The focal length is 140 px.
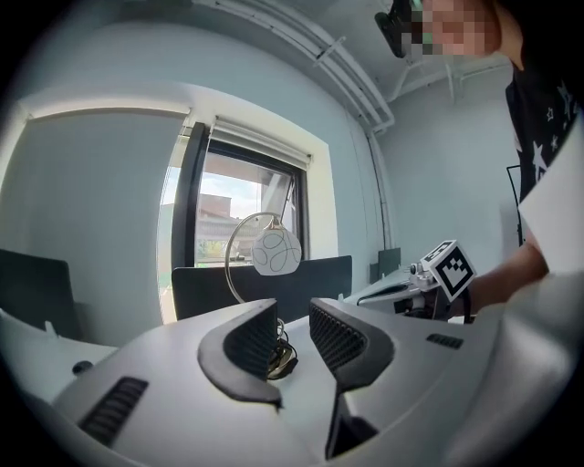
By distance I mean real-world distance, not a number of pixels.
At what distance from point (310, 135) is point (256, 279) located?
2.859ft

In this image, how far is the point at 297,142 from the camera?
84.0cm

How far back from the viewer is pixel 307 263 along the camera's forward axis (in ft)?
1.737

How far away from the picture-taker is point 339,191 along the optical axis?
86.5 centimetres

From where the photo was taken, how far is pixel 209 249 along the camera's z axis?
0.710 meters

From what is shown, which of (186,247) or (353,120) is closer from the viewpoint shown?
(186,247)

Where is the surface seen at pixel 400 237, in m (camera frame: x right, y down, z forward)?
(1.379, 0.056, 1.492)

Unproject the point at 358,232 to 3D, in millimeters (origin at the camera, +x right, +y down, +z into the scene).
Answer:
(504, -8, 986)

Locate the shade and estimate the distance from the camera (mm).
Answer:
(276, 253), 299 mm

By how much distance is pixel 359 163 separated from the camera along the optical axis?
1.192 m

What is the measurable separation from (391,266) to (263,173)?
4.718 feet

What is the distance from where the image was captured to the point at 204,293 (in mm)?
320

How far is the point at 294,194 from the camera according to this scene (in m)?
1.037

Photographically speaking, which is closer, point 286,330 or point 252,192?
point 286,330

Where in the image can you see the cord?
(281, 362)

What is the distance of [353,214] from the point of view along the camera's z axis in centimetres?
96.0

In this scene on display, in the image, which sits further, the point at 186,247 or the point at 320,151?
the point at 320,151

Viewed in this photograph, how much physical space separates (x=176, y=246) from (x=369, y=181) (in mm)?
1679

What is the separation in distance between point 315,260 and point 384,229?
1.342m
